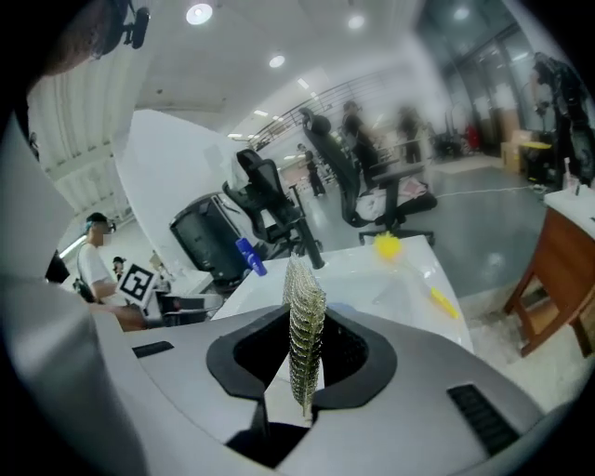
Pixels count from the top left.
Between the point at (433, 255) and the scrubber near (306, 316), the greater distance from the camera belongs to the point at (433, 255).
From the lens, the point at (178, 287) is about 83 cm away.
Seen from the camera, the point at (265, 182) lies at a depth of 111 cm.
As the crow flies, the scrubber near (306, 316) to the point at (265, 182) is 119 cm.
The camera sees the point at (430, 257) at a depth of 29 cm.
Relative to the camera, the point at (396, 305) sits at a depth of 26 cm.
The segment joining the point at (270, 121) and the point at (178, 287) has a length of 666 cm.
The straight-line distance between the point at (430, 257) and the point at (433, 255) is 1 cm.
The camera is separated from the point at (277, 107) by 442 cm.
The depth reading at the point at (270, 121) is 486 cm.
